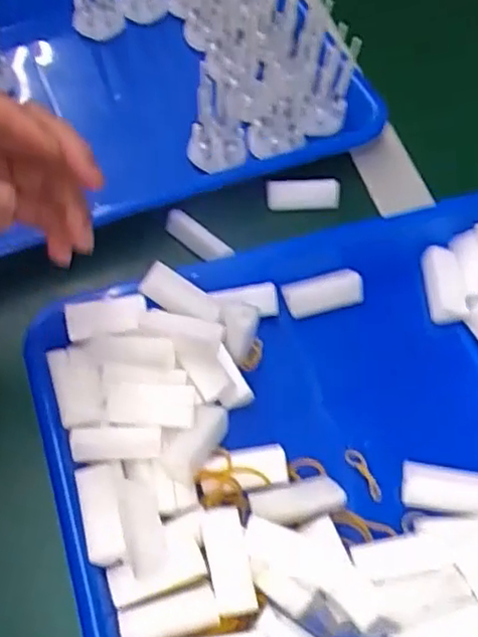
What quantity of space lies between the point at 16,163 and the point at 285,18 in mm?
260

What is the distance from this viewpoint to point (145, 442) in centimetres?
34.4

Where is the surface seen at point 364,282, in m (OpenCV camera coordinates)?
(0.076, -0.022, 0.418)

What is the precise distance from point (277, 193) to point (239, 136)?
4.5 centimetres

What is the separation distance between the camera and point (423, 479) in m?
0.36

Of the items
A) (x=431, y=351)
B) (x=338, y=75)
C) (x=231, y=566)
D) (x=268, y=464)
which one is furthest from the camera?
(x=338, y=75)

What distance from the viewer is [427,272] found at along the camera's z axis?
1.403 feet

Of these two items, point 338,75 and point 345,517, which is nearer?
point 345,517

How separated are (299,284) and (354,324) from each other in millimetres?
41

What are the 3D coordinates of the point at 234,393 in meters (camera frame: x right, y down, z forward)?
(-0.002, 0.041, 0.369)

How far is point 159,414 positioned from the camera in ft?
1.13

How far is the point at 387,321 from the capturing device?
0.42 meters

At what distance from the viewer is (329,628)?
1.063ft

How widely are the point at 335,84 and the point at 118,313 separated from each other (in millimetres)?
221

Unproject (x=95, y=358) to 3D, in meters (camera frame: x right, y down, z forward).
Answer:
(-0.078, 0.022, 0.365)

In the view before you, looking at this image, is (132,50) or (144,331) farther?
(132,50)

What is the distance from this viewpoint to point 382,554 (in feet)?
1.10

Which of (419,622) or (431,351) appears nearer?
(419,622)

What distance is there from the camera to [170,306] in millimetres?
379

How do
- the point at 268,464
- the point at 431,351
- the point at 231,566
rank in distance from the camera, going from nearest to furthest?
1. the point at 231,566
2. the point at 268,464
3. the point at 431,351

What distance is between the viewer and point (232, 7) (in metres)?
0.50

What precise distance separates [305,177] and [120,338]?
0.561ft

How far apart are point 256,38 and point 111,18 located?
0.359ft
